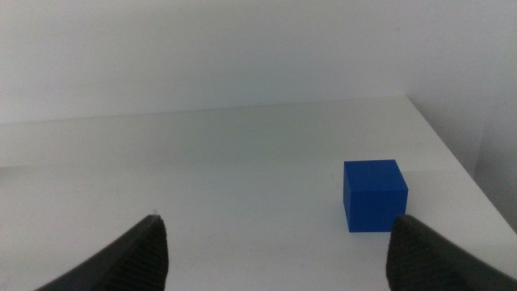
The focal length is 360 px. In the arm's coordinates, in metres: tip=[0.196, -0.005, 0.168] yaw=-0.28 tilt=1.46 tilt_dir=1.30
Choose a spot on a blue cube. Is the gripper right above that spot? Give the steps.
Blue cube: pixel (374, 194)
Where the gripper would land: below the picture
Offset right in the picture ~ 0.087 m
Offset up in the picture ~ 0.182 m
Picture right, in the arm's axes = (cos(yaw), sin(yaw)) = (cos(-0.28), sin(-0.28)) = (0.961, -0.276)
Picture up, in the arm's axes = (-sin(yaw), cos(yaw)) = (0.276, 0.961)
Move = offset right * picture right + offset up * picture up = 0.087 * (0.961, -0.276) + 0.182 * (0.276, 0.961) = (0.134, 0.151) m
New position = tip + move = (0.196, -0.005) + (0.134, 0.151) = (0.330, 0.146) m
Distance to move = sqrt(0.134**2 + 0.151**2) = 0.202 m
Lined up (within 0.02 m)? 0.202 >= 0.02, so no
